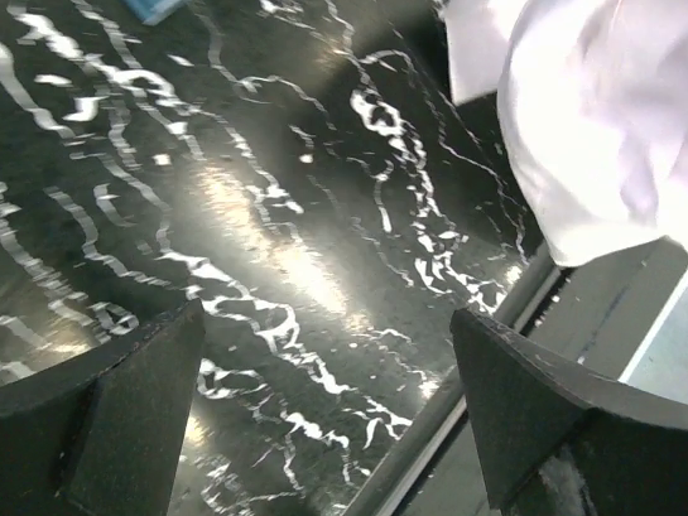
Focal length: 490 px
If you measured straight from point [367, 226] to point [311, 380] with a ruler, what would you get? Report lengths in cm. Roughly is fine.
11 cm
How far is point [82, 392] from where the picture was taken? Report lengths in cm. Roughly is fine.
8 cm
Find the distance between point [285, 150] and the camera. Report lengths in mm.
318 mm
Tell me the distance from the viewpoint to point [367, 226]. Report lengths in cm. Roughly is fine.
35 cm
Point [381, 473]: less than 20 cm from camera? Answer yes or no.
No
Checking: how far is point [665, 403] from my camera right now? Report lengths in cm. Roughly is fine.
9 cm
